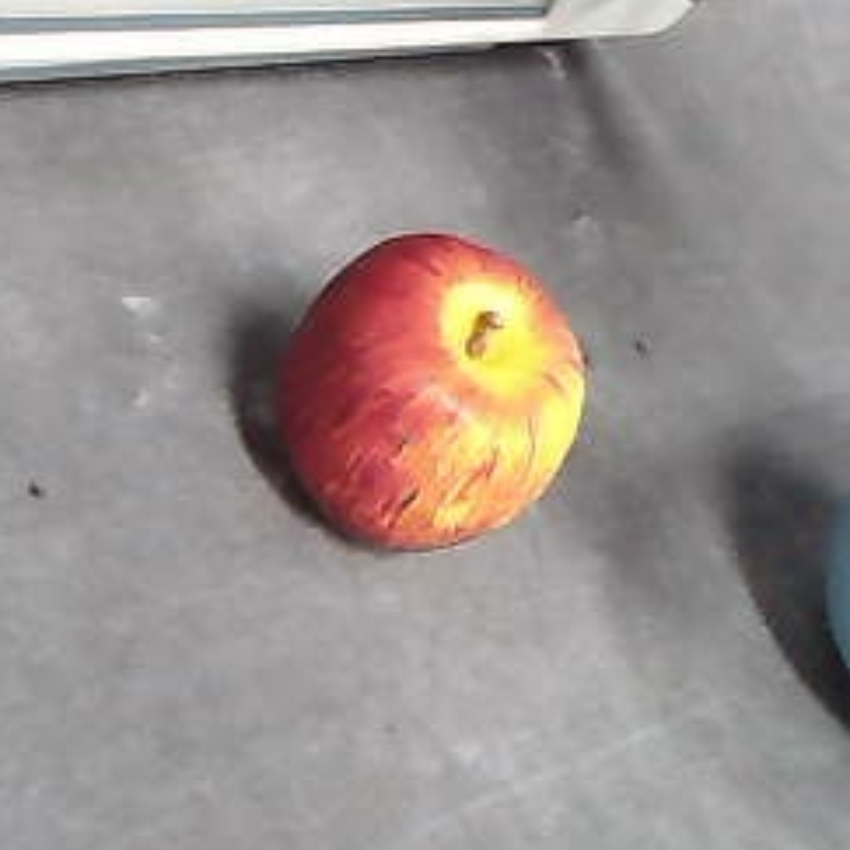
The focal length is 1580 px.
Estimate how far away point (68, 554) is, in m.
0.377
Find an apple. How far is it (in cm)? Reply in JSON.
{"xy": [431, 372], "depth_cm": 37.0}
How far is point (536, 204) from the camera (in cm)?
51.7
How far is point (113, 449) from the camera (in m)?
0.397
